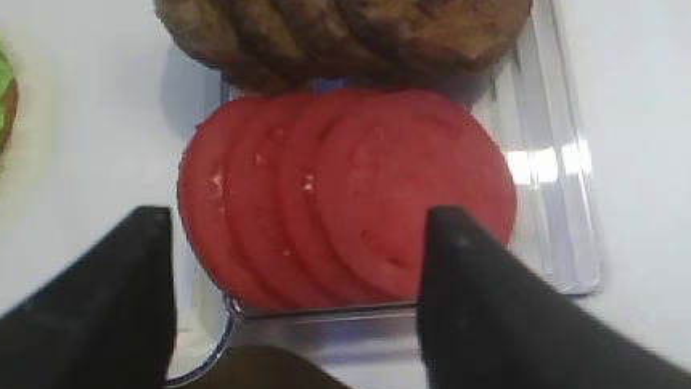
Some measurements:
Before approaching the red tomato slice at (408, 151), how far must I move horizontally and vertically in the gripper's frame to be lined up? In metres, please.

0.043 metres to the right / 0.060 metres down

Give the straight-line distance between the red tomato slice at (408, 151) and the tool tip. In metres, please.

around 0.183 metres

